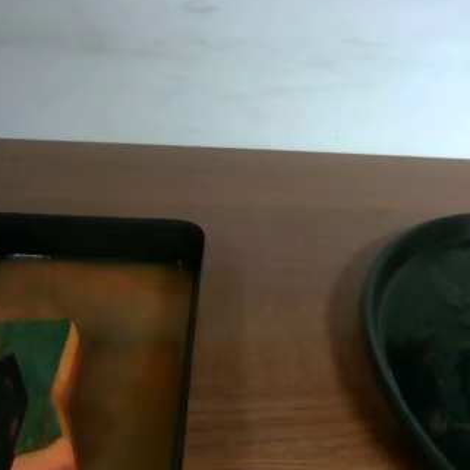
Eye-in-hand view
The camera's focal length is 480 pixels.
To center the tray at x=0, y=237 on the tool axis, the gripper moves 0.206 meters to the left and 0.115 meters down.
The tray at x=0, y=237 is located 0.349 meters from the end effector's fingertips.
